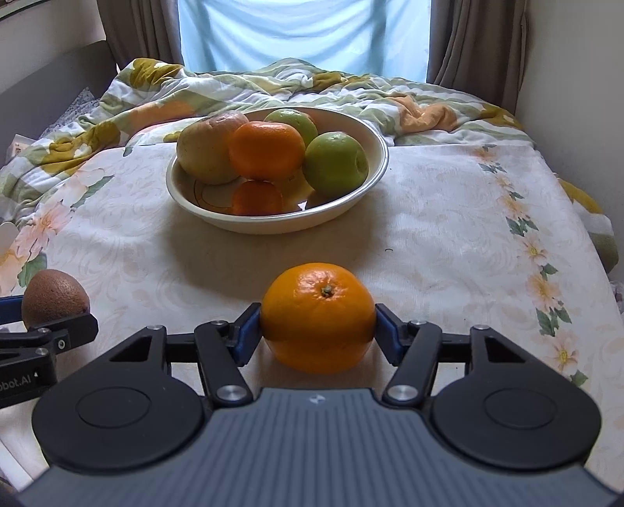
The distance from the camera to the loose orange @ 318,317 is 0.11 m.
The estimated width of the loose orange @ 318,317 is 0.05 m.
